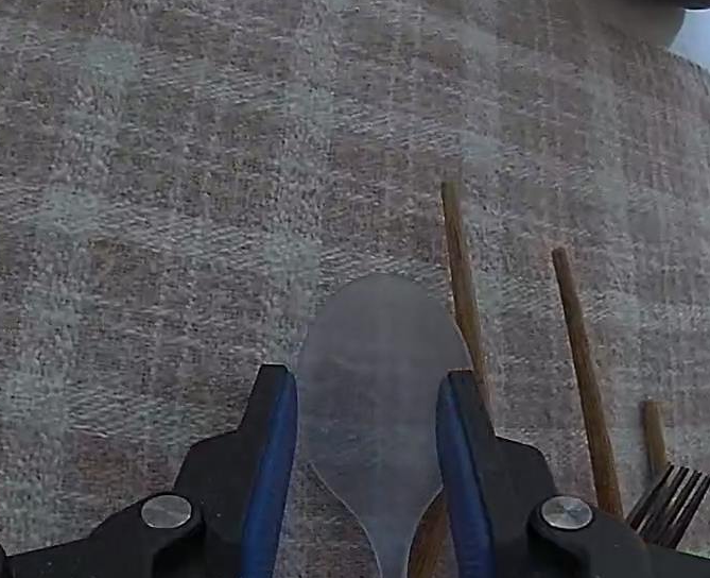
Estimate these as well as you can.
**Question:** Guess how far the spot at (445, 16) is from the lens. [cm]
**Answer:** 17.9

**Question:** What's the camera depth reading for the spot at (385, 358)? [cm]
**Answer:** 14.1

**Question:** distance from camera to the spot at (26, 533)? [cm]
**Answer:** 10.4

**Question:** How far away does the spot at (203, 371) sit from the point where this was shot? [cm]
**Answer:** 12.6

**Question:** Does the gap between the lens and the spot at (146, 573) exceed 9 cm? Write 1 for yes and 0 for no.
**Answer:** 0

